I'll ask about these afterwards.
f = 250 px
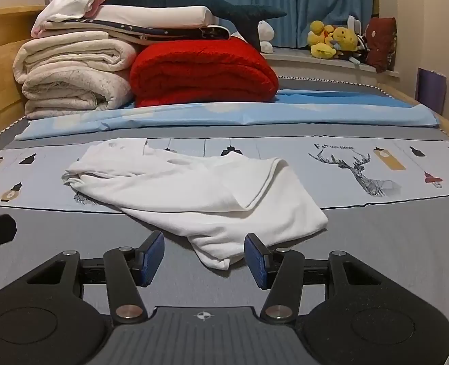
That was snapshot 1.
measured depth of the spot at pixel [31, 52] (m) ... 0.791
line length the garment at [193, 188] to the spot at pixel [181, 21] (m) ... 0.777
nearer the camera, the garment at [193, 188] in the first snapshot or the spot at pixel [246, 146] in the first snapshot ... garment at [193, 188] in the first snapshot
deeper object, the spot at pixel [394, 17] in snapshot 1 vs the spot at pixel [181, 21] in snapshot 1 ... spot at pixel [394, 17] in snapshot 1
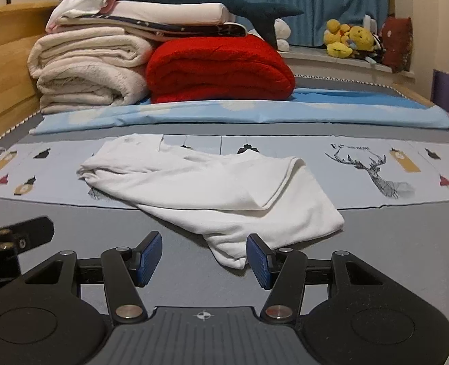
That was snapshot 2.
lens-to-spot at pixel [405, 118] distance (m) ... 0.806
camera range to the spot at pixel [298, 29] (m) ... 1.765
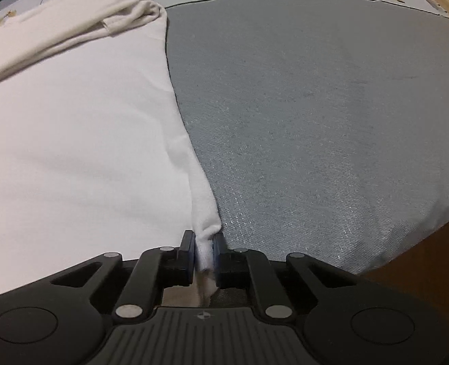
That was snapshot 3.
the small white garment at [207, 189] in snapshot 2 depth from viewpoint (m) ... 0.437
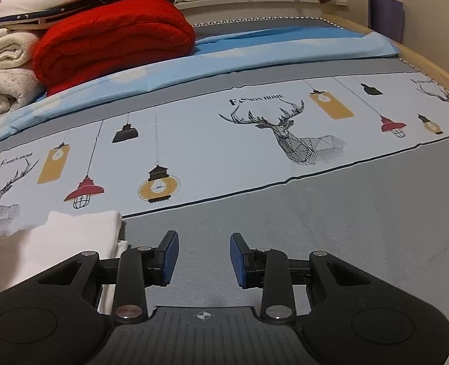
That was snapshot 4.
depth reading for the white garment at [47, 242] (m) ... 0.309
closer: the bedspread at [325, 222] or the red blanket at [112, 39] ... bedspread
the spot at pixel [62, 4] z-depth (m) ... 0.594
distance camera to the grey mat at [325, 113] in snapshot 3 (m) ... 0.219
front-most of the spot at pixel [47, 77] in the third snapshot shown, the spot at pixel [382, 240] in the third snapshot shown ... spot at pixel [382, 240] in the third snapshot shown
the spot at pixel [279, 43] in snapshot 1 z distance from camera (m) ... 1.864
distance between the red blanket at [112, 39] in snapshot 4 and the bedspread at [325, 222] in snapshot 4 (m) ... 0.779
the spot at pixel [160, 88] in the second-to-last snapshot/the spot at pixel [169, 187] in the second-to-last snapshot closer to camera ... spot at pixel [169, 187] in the second-to-last snapshot
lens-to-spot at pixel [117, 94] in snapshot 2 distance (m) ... 0.928
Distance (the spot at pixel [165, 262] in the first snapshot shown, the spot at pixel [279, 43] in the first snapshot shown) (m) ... 2.047
